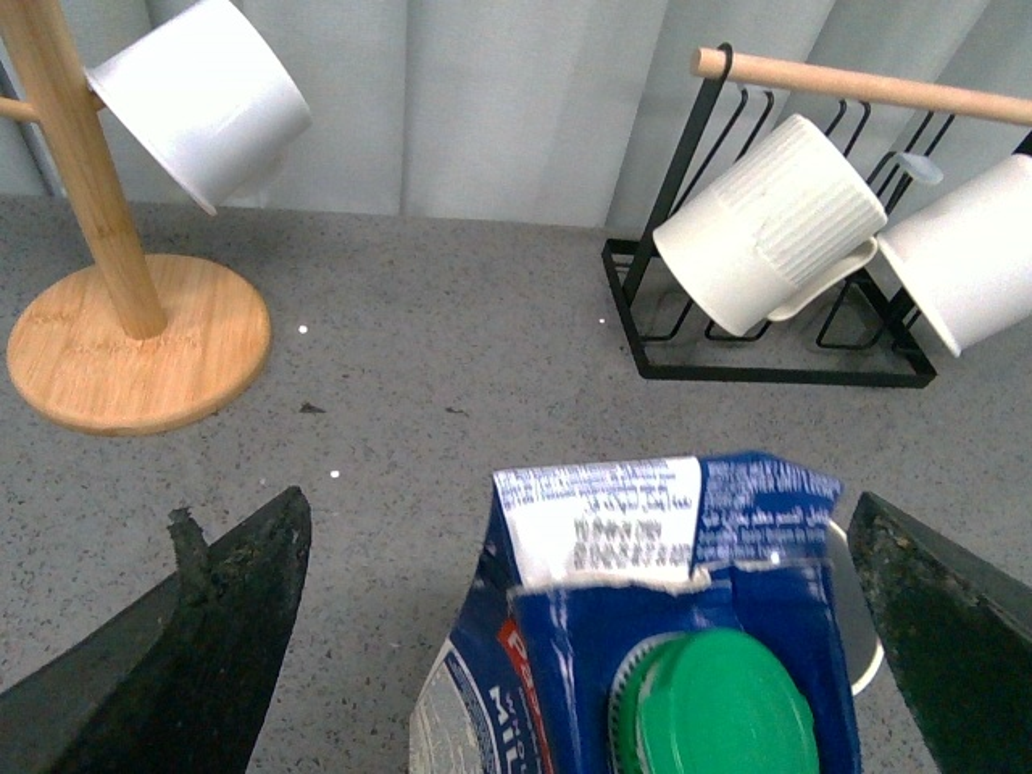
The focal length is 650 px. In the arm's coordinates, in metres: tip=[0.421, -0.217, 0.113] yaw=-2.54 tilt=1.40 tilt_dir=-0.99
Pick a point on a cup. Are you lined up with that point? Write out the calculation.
Cup: pixel (786, 224)
Where the gripper would land, going straight down: (576, 521)
Offset right in the picture ≈ 0.136 m
Offset up in the picture ≈ 0.239 m
Picture right, in the arm's axes = (cos(yaw), sin(yaw)) = (cos(-2.54), sin(-2.54)) = (-0.824, -0.566)
Picture up, in the arm's axes = (-sin(yaw), cos(yaw)) = (0.566, -0.824)
Move = offset right · picture right + offset up · picture up = 0.136 · (-0.824, -0.566) + 0.239 · (0.566, -0.824) = (0.023, -0.274) m
New position = tip + move = (0.421, -0.217) + (0.023, -0.274) = (0.444, -0.491) m
Distance to move = √(0.023² + (-0.274)²) = 0.275 m
Lined up (within 0.02 m)? 0.275 ≥ 0.02, so no
